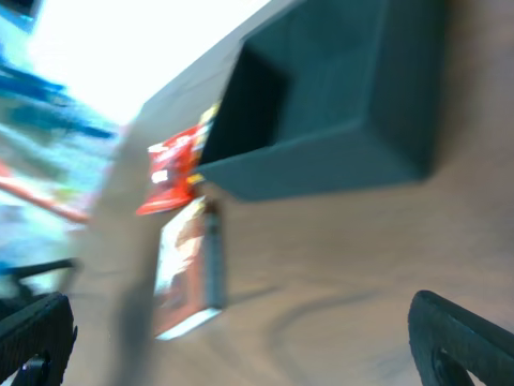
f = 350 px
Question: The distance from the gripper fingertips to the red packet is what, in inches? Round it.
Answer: 16 in

